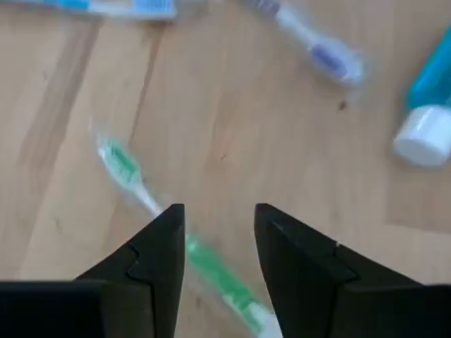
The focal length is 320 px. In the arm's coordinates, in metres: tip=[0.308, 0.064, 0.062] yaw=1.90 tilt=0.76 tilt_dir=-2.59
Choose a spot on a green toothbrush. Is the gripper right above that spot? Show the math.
Green toothbrush: pixel (212, 268)
Spot straight below the gripper: (232, 239)
Offset right in the picture ≈ -0.010 m
Offset up in the picture ≈ -0.014 m
Picture right, in the arm's axes = (cos(yaw), sin(yaw)) = (cos(1.90), sin(1.90)) = (-0.323, 0.946)
Picture up, in the arm's axes = (-sin(yaw), cos(yaw)) = (-0.946, -0.323)
Move = offset right × picture right + offset up × picture up = -0.010 × (-0.323, 0.946) + (-0.014) × (-0.946, -0.323) = (0.016, -0.005) m
Goal = tip + move = (0.308, 0.064) + (0.016, -0.005) = (0.324, 0.059) m
Length of the move = √(0.016² + (-0.005)²) = 0.017 m
Lined up (within 0.02 m)? 0.017 < 0.02, so yes
